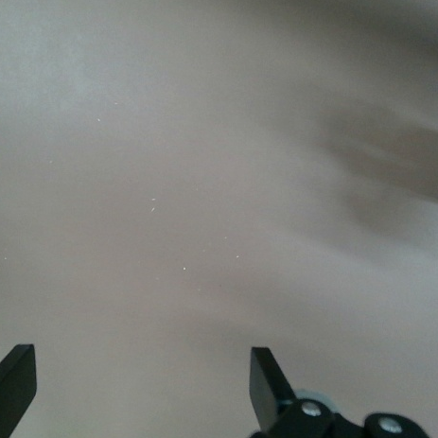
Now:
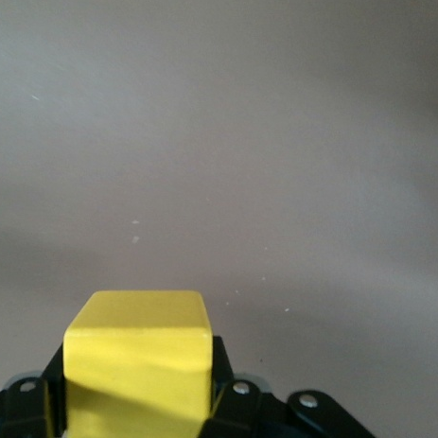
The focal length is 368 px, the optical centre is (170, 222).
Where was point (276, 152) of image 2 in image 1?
[238, 167]
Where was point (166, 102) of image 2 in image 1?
[178, 132]
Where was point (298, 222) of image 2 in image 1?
[247, 207]
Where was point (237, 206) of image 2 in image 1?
[214, 196]
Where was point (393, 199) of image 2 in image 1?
[300, 198]
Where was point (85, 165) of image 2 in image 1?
[127, 164]
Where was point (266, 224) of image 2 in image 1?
[229, 207]
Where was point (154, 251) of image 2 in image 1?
[164, 218]
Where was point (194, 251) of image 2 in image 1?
[187, 219]
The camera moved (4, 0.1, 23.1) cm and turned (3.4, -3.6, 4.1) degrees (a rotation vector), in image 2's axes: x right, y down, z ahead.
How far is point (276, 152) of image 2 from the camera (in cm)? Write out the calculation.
In image 1: (238, 167)
Lens distortion: small
Corrected for the turn = (238, 167) rotated by (-3.4, 3.6, -4.1) degrees = (258, 183)
Disparity in y = 183 − 152 = 31 px
Pixels from centre = 183 − 222 = -39 px
Depth = (focal length × move down − pixels from centre × move ahead) ÷ disparity = (368 × 0.1 − (-39) × 23.1) ÷ 31 = (36.8 − (-900.9)) ÷ 31 = 937.7 ÷ 31 = 30.2 cm
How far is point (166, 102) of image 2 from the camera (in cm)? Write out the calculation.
In image 1: (178, 132)
Lens distortion: small
Corrected for the turn = (178, 132) rotated by (-3.4, 3.6, -4.1) degrees = (195, 153)
Disparity in y = 153 − 102 = 51 px
Pixels from centre = 153 − 222 = -69 px
Depth = (focal length × move down − pixels from centre × move ahead) ÷ disparity = (368 × 0.1 − (-69) × 23.1) ÷ 51 = (36.8 − (-1593.9)) ÷ 51 = 1630.7 ÷ 51 = 32.0 cm
